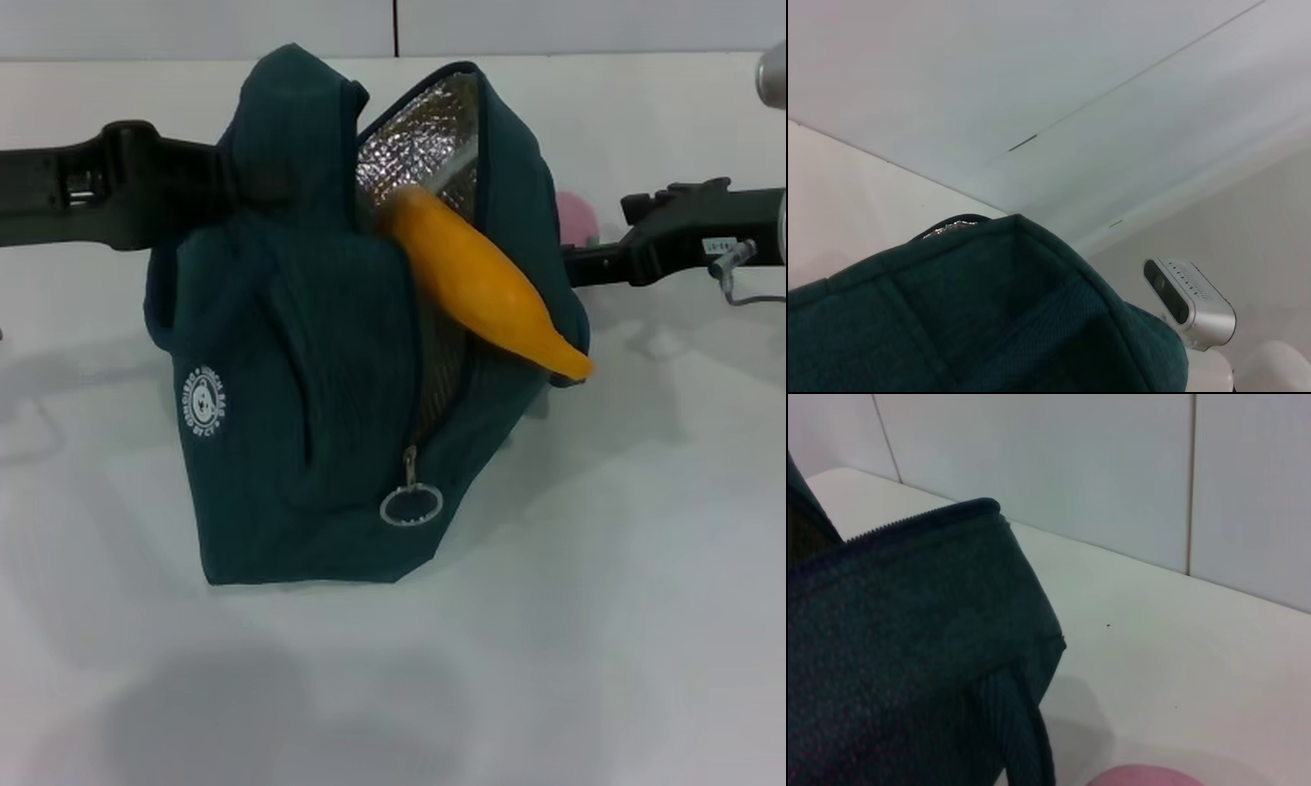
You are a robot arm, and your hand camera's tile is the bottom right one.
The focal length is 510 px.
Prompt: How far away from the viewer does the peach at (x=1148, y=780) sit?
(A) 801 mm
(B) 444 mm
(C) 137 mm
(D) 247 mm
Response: D

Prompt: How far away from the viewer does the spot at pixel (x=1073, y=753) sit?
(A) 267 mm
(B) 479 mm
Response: A

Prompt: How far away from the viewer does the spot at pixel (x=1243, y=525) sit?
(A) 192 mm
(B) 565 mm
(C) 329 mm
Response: C

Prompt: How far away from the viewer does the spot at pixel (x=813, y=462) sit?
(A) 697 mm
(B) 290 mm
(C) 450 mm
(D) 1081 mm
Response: A

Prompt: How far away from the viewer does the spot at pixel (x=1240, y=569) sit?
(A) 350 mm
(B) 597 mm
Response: A

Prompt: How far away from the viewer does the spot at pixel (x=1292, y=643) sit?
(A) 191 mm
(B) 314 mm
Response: B

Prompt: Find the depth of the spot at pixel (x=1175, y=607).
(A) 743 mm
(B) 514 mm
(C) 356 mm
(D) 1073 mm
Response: C

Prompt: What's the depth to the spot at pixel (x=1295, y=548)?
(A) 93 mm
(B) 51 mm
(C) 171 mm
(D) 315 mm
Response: D

